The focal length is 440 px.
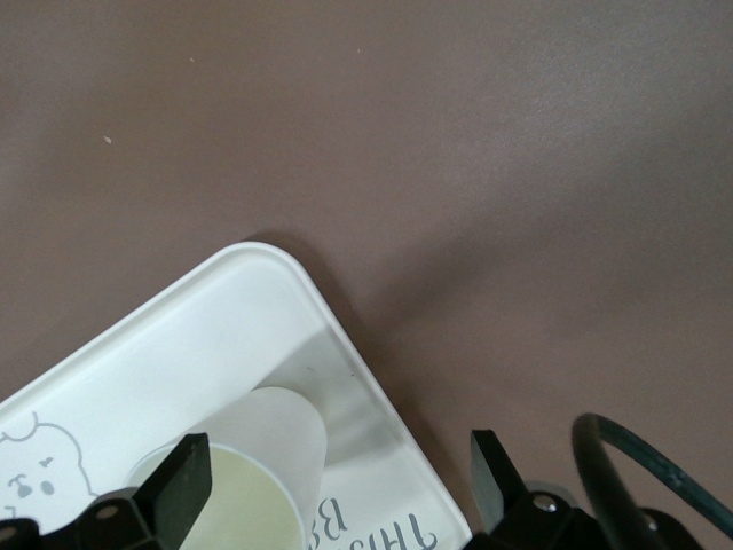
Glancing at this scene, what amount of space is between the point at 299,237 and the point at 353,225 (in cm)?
3.0

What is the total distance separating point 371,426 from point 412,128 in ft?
0.521

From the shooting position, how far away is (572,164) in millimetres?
214

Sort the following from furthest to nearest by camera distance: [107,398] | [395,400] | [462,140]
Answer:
[107,398] → [395,400] → [462,140]

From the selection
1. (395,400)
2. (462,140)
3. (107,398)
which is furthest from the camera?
(107,398)

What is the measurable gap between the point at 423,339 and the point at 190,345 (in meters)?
0.130

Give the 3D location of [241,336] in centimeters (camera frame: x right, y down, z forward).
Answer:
(-7.1, 3.3, 24.5)

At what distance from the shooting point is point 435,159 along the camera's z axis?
0.222 m

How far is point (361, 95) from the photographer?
223mm

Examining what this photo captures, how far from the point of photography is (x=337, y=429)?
0.245 meters

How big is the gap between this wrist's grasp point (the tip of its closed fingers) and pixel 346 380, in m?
0.077

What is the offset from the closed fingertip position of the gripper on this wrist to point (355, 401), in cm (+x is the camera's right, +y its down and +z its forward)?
(0.3, 0.8, 7.8)

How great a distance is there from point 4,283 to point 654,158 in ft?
1.192

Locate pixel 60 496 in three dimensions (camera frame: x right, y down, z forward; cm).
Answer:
(-19.4, 13.8, 27.6)

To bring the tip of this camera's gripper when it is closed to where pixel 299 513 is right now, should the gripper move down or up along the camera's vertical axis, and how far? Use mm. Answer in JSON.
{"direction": "down", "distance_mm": 29}

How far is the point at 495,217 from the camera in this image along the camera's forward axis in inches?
8.74

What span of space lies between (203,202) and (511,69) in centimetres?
17.2

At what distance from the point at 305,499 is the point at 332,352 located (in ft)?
0.268

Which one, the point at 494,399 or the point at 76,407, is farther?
the point at 76,407

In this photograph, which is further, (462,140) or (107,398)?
(107,398)

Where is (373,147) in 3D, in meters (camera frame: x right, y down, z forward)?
(0.002, -0.066, 0.225)

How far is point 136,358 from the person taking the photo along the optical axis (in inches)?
10.03

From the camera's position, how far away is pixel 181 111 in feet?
0.772

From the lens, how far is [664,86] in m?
0.204

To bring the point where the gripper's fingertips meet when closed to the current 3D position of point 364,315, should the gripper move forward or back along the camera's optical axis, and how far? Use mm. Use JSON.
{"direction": "forward", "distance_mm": 73}

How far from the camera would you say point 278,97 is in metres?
0.228

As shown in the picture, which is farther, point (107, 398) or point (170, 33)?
point (107, 398)
